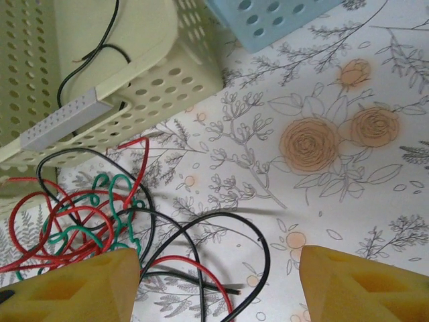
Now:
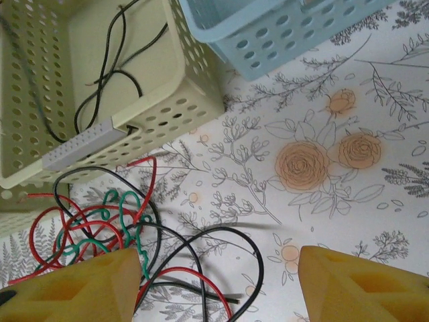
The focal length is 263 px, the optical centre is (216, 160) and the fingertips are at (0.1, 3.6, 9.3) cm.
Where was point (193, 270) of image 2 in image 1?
[190, 259]
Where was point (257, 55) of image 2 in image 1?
[260, 20]
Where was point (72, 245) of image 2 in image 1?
[60, 232]
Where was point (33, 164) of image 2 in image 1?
[11, 144]
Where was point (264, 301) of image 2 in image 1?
[268, 292]
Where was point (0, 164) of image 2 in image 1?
out of view
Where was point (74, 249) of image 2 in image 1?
[61, 236]
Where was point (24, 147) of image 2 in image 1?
[4, 127]
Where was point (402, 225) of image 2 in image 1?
[422, 209]
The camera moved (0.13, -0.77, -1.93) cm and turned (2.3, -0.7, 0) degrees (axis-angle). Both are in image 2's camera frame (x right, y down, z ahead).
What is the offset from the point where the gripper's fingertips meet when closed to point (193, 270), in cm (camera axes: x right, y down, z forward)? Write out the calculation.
Match in image 1: (190, 259)
Lens distortion: small
Corrected for the turn = (190, 259) rotated by (-2.3, 0.7, 0) degrees = (193, 271)
Shift in y = 271 − 270 = 1 px, too small to triangulate
Estimated depth ≈ 21.3 cm
Right of the camera = (x − centre x) × depth ÷ focal length = (193 − 216) × 21.3 ÷ 263 = -1.9 cm
Down from the camera = (y − centre y) × depth ÷ focal length = (270 − 160) × 21.3 ÷ 263 = 8.9 cm
From the fingertips = (right, down, depth) − fingertips = (-1.9, 8.9, 21.3) − (0.1, 3.6, 9.3) = (-2.0, 5.3, 12.0) cm
Between the fingers? no
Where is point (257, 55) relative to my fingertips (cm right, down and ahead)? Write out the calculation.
Match in image 1: (260, 20)
Lens distortion: small
Corrected for the turn = (260, 20) rotated by (-2.3, 0.7, 0) degrees = (262, 33)
Shift in y = 33 − 55 = -22 px
Pixels from centre = 33 − 160 = -127 px
Depth = (focal length × move down − pixels from centre × move ahead) ÷ shift = (263 × (-0.77) − (-127) × (-1.93)) ÷ (-22) = (-202.51 − 245.11) ÷ (-22) = -447.62 ÷ (-22) = 20.3 cm
Right of the camera = (x − centre x) × depth ÷ focal length = (257 − 216) × 20.3 ÷ 263 = 3.2 cm
Down from the camera = (y − centre y) × depth ÷ focal length = (55 − 160) × 20.3 ÷ 263 = -8.1 cm
From the fingertips = (right, down, depth) − fingertips = (3.2, -8.1, 20.3) − (0.1, 3.6, 9.3) = (3.1, -11.7, 11.0) cm
Between the fingers? no
